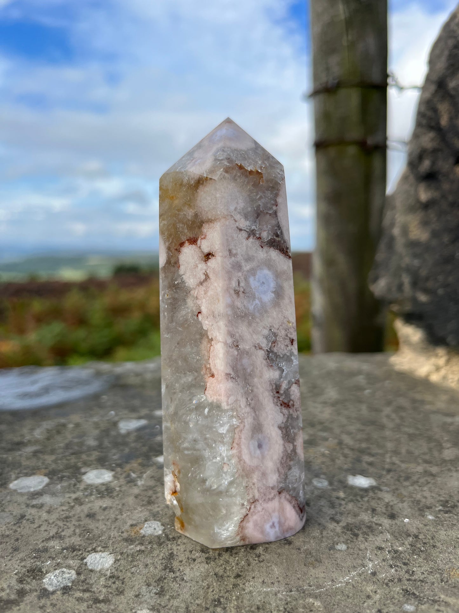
**Is the breadth of the white quartz crystal at 230,345 smaller than 1.5 centimetres? Write 1 for yes and 0 for no.**
0

**how far away is the white quartz crystal at 230,345 from the camera in this shot**
13.7 centimetres

**longest dimension the white quartz crystal at 230,345**
8.7 centimetres

